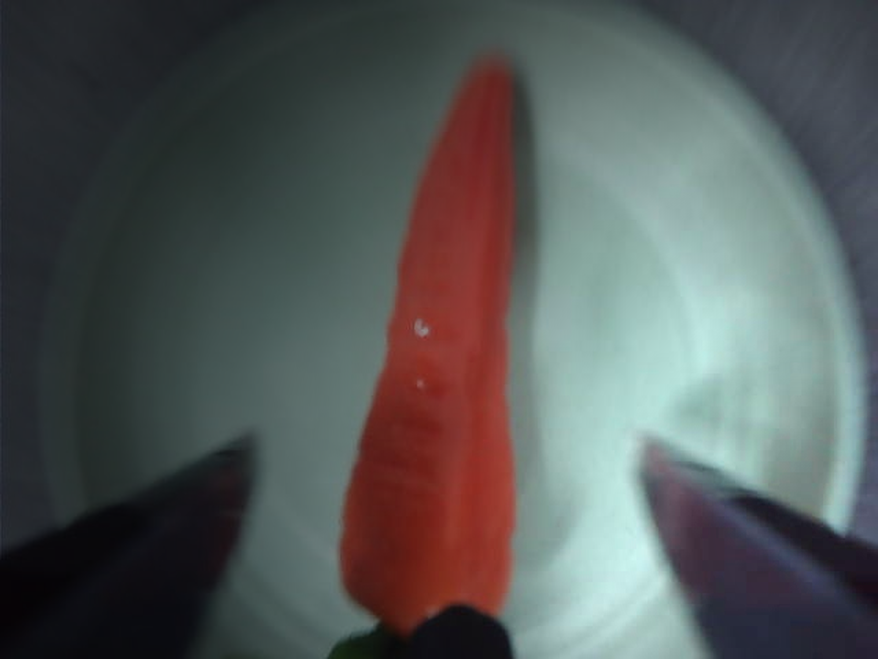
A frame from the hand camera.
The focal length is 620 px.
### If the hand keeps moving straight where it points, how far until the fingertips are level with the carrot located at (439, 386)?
7 millimeters

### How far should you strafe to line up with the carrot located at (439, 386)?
left: 2 millimeters

